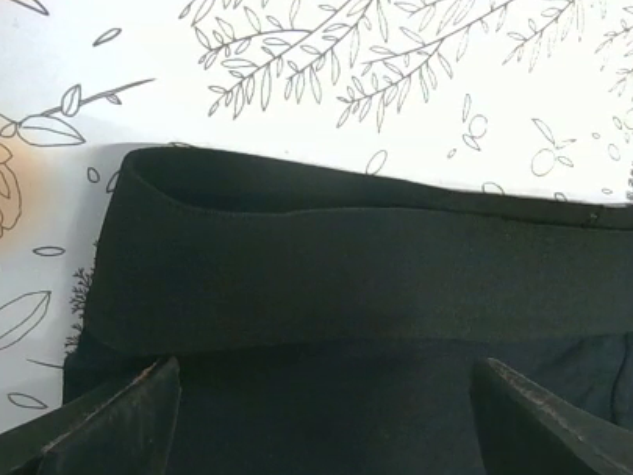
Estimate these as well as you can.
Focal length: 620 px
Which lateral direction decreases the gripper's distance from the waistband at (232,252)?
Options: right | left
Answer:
left
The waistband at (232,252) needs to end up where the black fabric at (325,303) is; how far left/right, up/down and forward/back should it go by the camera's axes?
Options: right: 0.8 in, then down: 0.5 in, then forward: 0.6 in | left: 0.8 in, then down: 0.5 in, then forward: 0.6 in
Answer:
right: 0.8 in, then down: 0.5 in, then forward: 0.6 in
